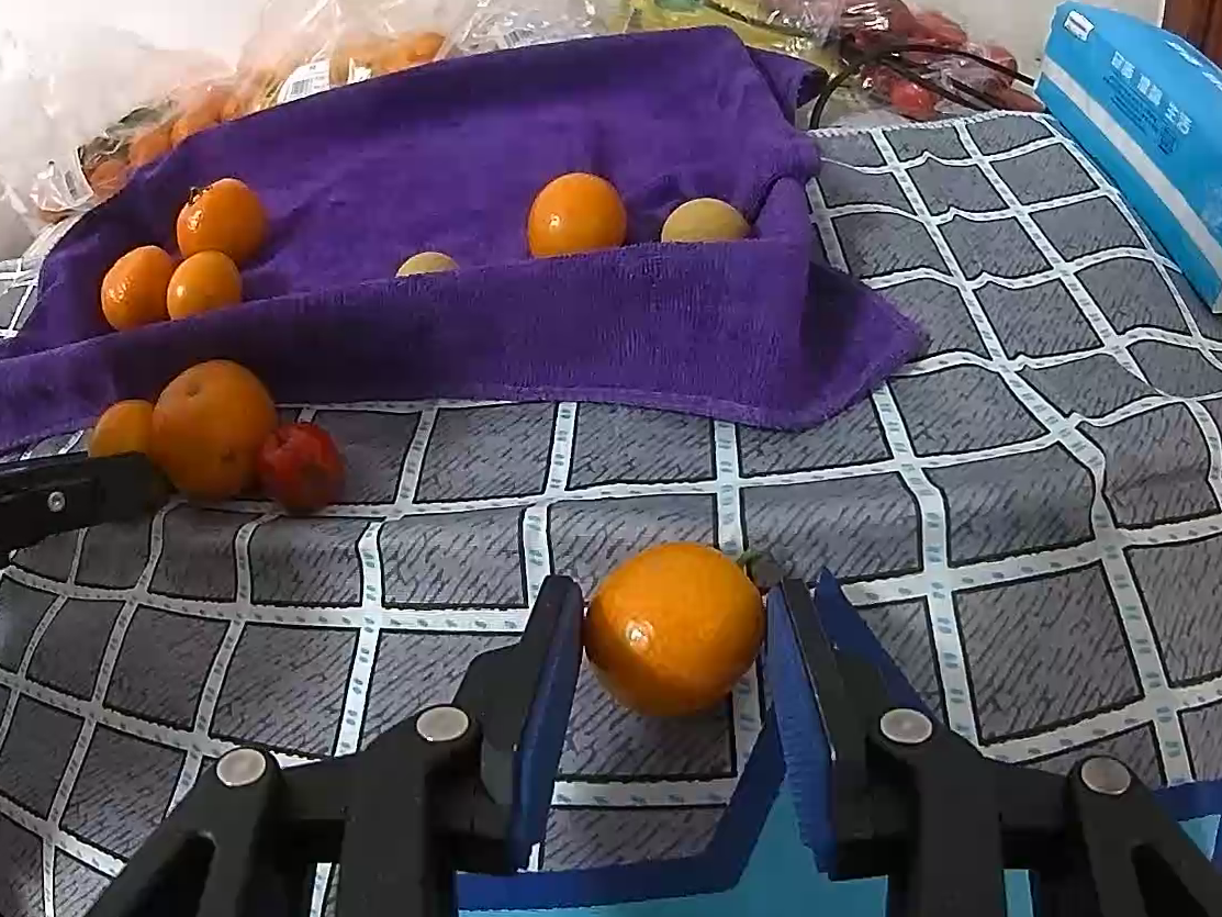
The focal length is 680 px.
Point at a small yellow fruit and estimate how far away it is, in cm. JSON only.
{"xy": [701, 222], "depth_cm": 19.3}
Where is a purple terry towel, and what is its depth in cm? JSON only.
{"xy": [432, 157], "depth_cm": 29.6}
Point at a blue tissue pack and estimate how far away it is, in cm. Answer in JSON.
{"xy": [1219, 202], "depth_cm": 16.9}
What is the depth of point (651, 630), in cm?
10.8
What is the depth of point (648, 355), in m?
0.17
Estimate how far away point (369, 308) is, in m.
0.17
